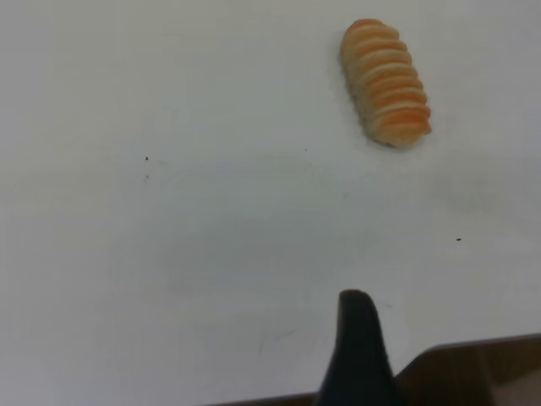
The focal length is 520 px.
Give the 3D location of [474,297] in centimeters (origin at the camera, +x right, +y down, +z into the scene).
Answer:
(15.9, 7.1, 42.0)

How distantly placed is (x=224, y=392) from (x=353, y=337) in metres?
0.305

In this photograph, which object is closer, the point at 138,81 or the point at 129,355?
the point at 129,355

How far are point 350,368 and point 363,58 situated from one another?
45.2cm

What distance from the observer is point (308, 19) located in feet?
1.926

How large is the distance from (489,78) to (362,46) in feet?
0.473

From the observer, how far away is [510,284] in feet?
1.399

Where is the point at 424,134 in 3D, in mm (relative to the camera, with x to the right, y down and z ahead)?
(140, -71, 490)

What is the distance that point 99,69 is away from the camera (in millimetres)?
547

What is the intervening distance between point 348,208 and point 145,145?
8.00 inches

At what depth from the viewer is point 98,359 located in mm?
396

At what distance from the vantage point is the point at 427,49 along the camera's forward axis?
0.564 m

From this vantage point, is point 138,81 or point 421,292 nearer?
point 421,292

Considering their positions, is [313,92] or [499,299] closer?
[499,299]

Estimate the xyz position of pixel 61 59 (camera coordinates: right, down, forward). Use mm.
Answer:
(-228, -159, 554)

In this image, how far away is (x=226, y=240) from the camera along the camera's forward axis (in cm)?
44.8

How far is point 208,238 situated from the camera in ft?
1.473

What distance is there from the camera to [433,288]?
0.423 metres

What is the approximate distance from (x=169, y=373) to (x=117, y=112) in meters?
0.267

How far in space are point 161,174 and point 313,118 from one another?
159 mm

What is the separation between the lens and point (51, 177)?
1.585ft
